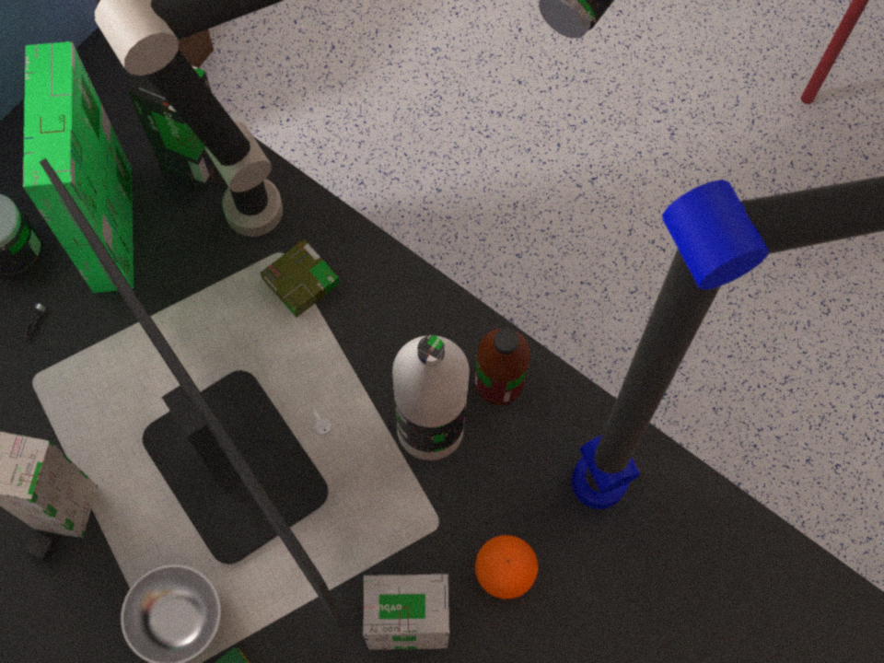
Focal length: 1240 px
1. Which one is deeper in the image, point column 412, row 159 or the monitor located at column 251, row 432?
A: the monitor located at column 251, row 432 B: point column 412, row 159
B
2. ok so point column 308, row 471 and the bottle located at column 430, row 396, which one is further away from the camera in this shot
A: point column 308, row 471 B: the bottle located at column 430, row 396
A
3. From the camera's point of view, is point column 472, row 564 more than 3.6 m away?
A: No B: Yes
A
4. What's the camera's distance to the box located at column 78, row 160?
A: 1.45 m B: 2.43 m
A
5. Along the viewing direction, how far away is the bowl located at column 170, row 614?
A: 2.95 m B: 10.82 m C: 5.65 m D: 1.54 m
D
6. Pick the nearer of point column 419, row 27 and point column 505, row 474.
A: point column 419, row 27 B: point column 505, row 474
B
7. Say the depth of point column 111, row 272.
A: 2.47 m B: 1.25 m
B
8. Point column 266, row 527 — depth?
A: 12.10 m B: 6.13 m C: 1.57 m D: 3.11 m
C
